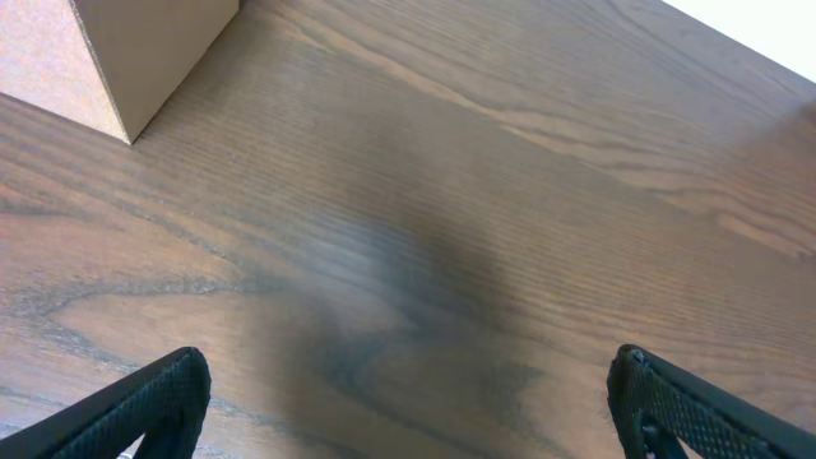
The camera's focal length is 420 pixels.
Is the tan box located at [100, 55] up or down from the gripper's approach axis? Shift up.
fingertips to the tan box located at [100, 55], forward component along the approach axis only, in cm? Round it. Estimated 12 cm.
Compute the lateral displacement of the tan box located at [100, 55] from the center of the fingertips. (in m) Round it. It's 0.13 m left.
